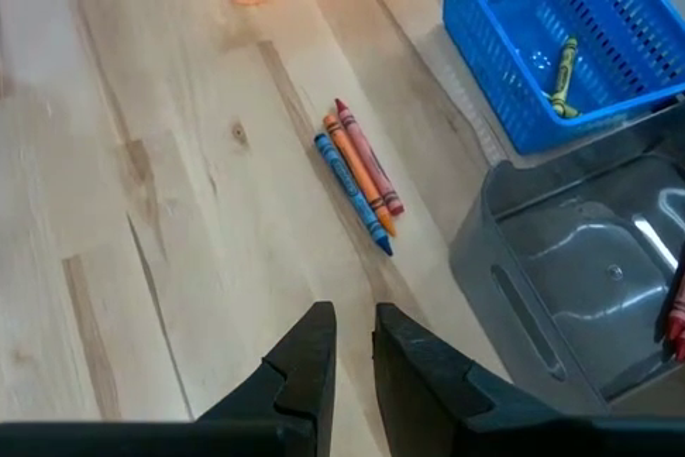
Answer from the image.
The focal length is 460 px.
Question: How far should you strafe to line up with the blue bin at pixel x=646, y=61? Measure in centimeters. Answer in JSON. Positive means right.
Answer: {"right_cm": 20.2}

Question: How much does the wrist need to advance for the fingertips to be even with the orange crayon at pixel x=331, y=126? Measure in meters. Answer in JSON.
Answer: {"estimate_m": 0.215}

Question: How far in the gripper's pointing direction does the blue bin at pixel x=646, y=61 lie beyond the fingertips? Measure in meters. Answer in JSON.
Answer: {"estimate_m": 0.224}

